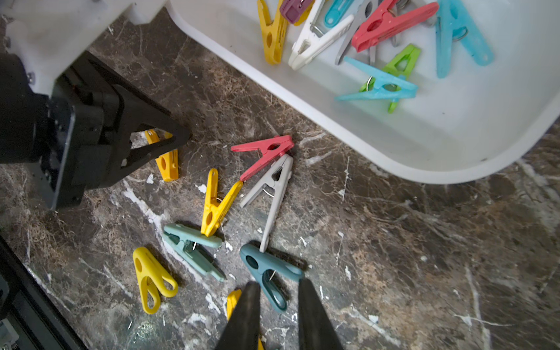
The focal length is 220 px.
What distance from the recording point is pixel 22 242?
276 millimetres

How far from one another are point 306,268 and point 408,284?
0.254 ft

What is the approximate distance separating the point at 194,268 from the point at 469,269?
0.227m

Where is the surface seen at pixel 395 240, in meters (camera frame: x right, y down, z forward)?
(0.089, 0.047, 0.174)

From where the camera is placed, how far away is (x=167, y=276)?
0.713ft

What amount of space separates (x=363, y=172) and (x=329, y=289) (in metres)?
0.094

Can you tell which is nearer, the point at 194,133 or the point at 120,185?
the point at 194,133

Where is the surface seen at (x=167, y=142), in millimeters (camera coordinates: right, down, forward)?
(-101, -28, 196)

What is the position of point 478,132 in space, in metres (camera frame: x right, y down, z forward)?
(0.125, -0.025, 0.139)

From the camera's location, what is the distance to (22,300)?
0.271m

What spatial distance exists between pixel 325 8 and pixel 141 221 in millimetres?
256

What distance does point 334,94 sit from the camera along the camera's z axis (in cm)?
18.3

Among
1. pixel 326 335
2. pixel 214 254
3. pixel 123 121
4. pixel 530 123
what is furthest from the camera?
pixel 214 254

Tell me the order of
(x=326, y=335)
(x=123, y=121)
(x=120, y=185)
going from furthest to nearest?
(x=120, y=185), (x=123, y=121), (x=326, y=335)

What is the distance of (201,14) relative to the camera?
0.178 metres

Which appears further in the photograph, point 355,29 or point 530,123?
point 355,29

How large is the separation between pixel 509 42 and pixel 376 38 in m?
0.089

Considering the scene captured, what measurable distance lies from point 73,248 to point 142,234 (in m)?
0.099

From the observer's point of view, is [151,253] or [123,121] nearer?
[123,121]

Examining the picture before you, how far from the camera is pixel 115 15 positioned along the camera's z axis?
0.369 ft

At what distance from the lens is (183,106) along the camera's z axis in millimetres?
221

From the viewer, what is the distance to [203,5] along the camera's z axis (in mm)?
182

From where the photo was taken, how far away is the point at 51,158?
0.127 meters
